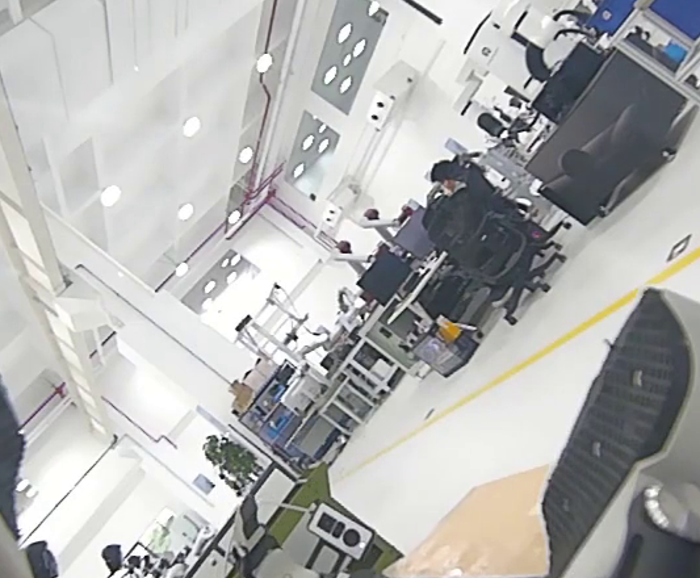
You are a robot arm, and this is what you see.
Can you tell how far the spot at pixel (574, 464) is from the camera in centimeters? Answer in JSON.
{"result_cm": 10}

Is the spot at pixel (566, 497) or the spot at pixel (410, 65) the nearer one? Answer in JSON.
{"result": "spot at pixel (566, 497)"}

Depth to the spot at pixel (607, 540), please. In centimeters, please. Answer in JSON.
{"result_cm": 8}

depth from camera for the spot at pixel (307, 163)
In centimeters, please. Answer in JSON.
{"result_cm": 644}

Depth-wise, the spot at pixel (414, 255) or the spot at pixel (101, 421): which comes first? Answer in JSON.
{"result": "spot at pixel (414, 255)"}

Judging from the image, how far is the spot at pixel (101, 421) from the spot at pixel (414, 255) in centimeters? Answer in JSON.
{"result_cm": 383}

